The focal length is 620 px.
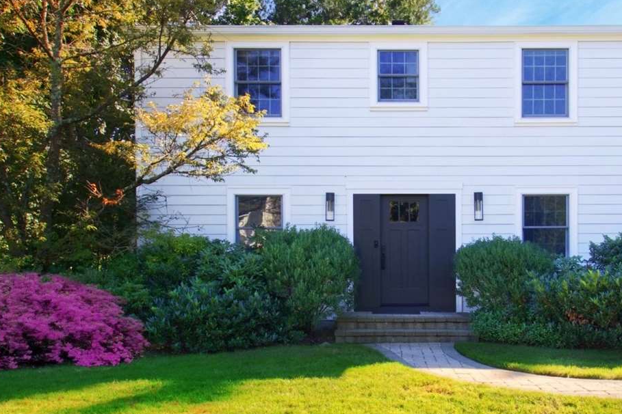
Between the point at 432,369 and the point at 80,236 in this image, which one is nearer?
the point at 432,369

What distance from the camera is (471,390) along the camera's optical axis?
18.2 feet

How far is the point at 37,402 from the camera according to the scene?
19.0ft

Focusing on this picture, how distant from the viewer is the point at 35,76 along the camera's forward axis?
11293mm

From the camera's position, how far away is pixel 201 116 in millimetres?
10083

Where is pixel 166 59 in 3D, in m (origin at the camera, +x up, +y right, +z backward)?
(2.60, -2.48, -12.43)

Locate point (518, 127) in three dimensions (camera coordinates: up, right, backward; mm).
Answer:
(1474, 3830, -11184)

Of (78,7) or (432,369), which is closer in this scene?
(432,369)

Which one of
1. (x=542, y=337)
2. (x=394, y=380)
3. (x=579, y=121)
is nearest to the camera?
(x=394, y=380)

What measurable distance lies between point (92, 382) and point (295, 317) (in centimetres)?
334

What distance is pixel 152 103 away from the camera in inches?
474

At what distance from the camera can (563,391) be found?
542 cm

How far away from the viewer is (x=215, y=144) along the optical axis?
10396 mm

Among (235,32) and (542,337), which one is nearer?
(542,337)

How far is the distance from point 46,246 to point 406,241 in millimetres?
5829

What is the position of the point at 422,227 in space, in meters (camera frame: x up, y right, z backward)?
(-0.39, 2.08, -11.34)

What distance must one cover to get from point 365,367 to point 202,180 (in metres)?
6.07

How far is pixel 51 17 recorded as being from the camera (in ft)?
37.5

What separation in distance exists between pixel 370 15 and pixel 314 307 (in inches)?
628

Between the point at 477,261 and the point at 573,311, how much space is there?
6.09 feet

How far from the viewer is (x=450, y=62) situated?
11.6 meters

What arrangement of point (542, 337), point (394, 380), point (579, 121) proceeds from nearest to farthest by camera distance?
point (394, 380), point (542, 337), point (579, 121)

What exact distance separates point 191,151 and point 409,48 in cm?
443
